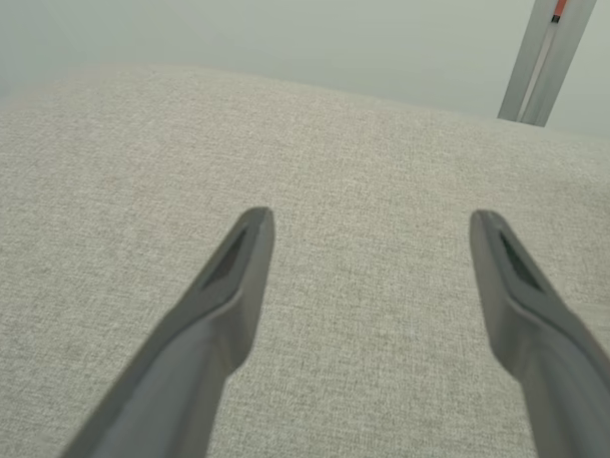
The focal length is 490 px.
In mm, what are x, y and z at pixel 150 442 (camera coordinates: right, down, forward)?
(-19, 27, 65)

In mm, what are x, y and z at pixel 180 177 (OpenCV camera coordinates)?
(-77, -33, 316)

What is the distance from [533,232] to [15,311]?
28.2 cm

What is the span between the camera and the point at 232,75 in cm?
48.2

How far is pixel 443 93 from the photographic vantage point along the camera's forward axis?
74.8 cm

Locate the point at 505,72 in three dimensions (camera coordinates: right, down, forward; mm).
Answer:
(308, -241, 709)

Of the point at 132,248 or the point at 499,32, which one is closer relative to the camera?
the point at 132,248

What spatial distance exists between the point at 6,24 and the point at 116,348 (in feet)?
2.72

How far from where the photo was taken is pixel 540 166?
36.6 cm

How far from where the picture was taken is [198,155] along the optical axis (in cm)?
33.8

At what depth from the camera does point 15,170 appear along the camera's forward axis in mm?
321

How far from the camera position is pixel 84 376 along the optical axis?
212 millimetres

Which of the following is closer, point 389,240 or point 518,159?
point 389,240

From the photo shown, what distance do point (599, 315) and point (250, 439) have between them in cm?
18.7

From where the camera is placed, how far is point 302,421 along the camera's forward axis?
201 mm

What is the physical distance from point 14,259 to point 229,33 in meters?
0.60

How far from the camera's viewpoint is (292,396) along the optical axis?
20.9 centimetres

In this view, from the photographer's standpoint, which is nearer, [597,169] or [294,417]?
[294,417]

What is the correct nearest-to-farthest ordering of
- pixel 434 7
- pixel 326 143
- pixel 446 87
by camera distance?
pixel 326 143
pixel 434 7
pixel 446 87

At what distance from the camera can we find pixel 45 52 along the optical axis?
842 millimetres

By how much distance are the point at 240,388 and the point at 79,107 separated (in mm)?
287

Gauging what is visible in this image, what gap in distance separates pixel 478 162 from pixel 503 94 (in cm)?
44.2

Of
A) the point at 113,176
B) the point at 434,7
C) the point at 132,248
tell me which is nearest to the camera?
the point at 132,248
